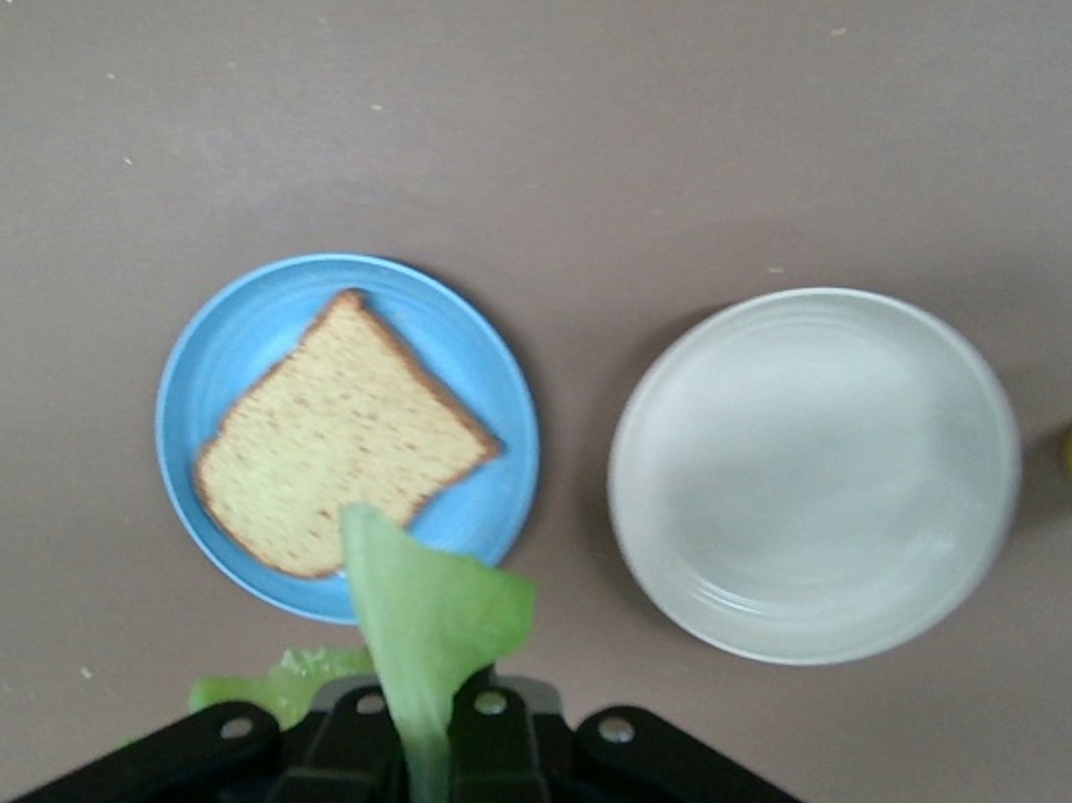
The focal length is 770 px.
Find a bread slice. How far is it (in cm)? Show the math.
Pixel: (348, 425)
Edges: (237, 539), (423, 368)
Size in the image = sqrt((423 - 237)^2 + (539 - 368)^2) = 253 px
Actual size: about 13.9 cm
Depth = focal length * actual size / size in the image = 770 * 13.9 / 253 = 42.3 cm
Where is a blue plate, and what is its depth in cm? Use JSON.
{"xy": [255, 318], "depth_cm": 40.0}
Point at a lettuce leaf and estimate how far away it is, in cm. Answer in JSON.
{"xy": [441, 614], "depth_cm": 13.6}
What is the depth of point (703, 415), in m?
0.397
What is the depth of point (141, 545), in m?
0.442
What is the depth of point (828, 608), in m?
0.410
